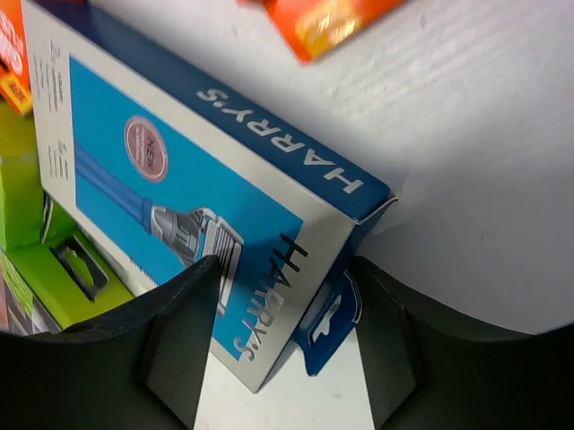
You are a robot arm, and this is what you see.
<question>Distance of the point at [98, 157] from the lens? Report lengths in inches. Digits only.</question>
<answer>6.9</answer>
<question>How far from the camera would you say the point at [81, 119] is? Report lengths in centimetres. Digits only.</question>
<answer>17.4</answer>
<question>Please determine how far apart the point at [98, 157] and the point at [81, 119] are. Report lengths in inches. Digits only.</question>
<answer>0.8</answer>
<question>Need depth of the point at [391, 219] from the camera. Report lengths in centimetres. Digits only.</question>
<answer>13.6</answer>
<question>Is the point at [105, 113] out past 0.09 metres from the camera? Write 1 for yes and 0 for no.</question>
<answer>1</answer>
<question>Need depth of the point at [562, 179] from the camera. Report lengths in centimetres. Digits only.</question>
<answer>10.2</answer>
